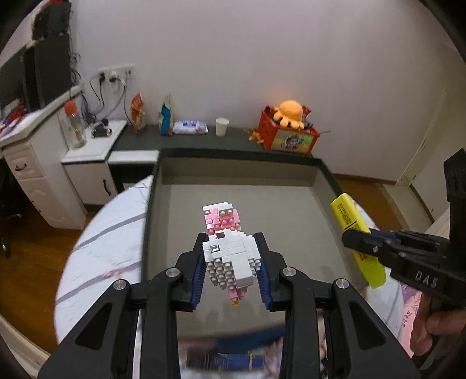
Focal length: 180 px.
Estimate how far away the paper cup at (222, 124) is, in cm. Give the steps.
Real span ~ 10.9 cm
Edge pixels: (222, 117), (222, 136)
Span in the image = 136 - 117 = 19 px
Distance from the camera = focal length * real span / span in the image = 180 * 10.9 / 19 = 103.3 cm
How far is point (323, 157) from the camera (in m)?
1.409
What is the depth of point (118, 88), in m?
0.756
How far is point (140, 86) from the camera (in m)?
0.802
